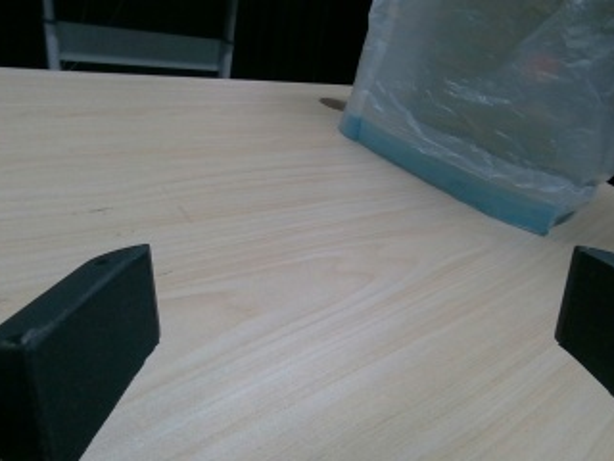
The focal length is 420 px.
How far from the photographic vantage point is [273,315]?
20.9cm

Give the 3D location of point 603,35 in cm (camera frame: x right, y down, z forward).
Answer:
(21.1, -13.9, 28.8)

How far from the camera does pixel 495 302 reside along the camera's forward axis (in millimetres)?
256

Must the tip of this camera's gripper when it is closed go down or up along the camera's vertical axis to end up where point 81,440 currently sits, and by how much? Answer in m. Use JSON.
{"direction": "down", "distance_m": 0.025}

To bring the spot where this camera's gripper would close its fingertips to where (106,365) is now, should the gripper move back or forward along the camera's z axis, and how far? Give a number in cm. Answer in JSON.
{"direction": "back", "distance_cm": 4.2}

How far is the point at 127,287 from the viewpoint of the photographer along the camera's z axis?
3.04 inches

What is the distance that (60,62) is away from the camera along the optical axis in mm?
1685

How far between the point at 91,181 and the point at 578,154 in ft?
1.19

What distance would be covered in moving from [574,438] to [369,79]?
0.33m

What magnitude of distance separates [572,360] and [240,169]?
0.835 ft

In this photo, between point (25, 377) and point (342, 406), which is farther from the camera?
point (342, 406)

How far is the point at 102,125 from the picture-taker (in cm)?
34.0

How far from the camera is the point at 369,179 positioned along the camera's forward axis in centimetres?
36.8

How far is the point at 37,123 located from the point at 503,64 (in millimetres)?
365

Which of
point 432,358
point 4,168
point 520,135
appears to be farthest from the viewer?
point 520,135

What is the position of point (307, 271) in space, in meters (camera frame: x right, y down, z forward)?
(0.001, 0.024, 0.244)

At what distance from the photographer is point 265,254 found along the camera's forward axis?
24.8 centimetres

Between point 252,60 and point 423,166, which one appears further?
point 252,60

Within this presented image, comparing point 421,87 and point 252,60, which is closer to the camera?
point 421,87

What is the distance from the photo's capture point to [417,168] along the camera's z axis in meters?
0.39

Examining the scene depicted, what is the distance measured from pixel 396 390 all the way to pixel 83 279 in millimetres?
152

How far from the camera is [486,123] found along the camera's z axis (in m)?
0.35

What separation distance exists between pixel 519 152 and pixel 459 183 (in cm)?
5.4

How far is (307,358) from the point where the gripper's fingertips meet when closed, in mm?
94

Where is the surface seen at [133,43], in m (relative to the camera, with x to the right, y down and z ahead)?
(-0.746, -0.805, 1.809)

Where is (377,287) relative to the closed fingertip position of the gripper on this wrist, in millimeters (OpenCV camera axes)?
(28, 26, 131)

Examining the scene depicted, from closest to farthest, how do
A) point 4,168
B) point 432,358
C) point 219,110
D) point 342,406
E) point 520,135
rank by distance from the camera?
point 342,406 < point 432,358 < point 4,168 < point 520,135 < point 219,110
